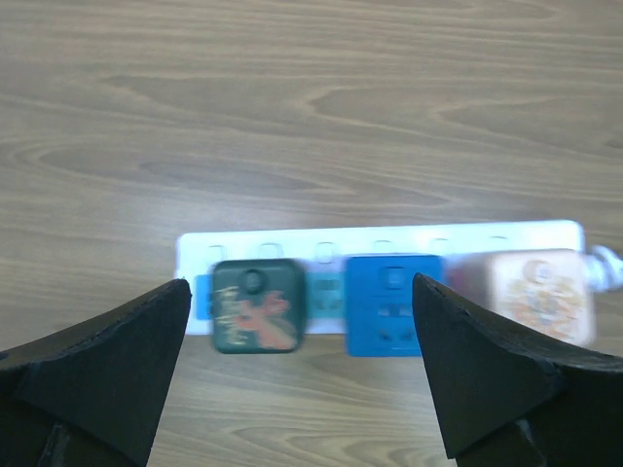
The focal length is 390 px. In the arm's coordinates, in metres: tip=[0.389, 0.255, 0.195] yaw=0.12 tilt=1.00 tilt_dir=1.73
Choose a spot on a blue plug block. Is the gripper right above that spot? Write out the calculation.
Blue plug block: at (377, 281)
Spot straight below the gripper: (318, 285)
Gap right in the picture: about 0.038 m
Gap up in the picture: about 0.003 m
Picture right, in the arm's axes = (cos(yaw), sin(yaw)) = (cos(0.12), sin(0.12)) = (0.993, 0.120)
Picture up, in the arm's axes = (-sin(yaw), cos(yaw)) = (-0.120, 0.993)
Move = gap right * picture right + gap up * picture up = 0.038 * (0.993, 0.120) + 0.003 * (-0.120, 0.993) = (0.037, 0.008) m
Goal = tip + move = (0.389, 0.255) + (0.037, 0.008) = (0.426, 0.263) m
Length of the move = sqrt(0.037^2 + 0.008^2) = 0.038 m
Lined up (within 0.02 m)? 0.038 >= 0.02, so no
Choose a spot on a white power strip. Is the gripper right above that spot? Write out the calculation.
White power strip: at (323, 248)
Spot straight below the gripper: (318, 285)
Gap right in the picture: about 0.004 m
Gap up in the picture: about 0.028 m
Picture right, in the arm's axes = (cos(yaw), sin(yaw)) = (cos(0.12), sin(0.12)) = (0.993, 0.120)
Picture up, in the arm's axes = (-sin(yaw), cos(yaw)) = (-0.120, 0.993)
Move = gap right * picture right + gap up * picture up = 0.004 * (0.993, 0.120) + 0.028 * (-0.120, 0.993) = (0.001, 0.028) m
Goal = tip + move = (0.389, 0.255) + (0.001, 0.028) = (0.390, 0.283) m
Length of the move = sqrt(0.001^2 + 0.028^2) = 0.028 m
Lined up (within 0.02 m)? 0.028 >= 0.02, so no
